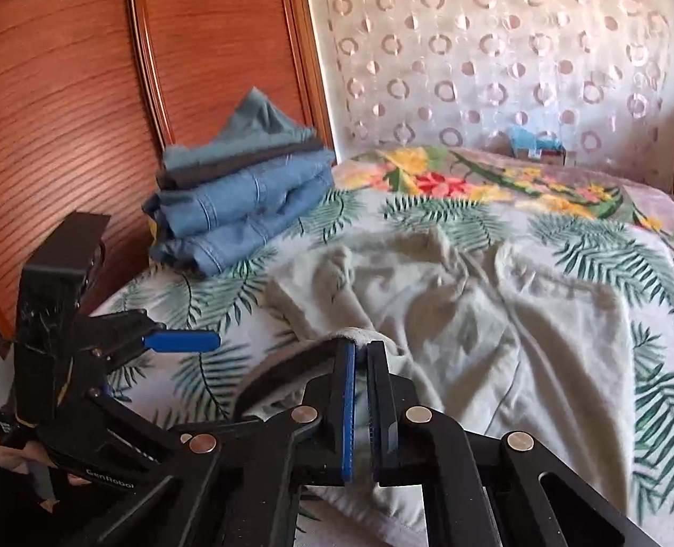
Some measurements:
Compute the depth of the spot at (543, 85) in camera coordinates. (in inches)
Approximately 56.4 in.
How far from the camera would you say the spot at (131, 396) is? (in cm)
Its depth is about 25.3 cm.
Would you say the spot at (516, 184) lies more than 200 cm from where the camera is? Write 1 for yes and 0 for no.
0
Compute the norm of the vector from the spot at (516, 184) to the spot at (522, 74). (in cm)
Straight line: 106.2 cm.
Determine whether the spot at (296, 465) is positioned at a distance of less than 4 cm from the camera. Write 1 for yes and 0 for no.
0
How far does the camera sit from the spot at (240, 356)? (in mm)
Its depth is about 277 mm.
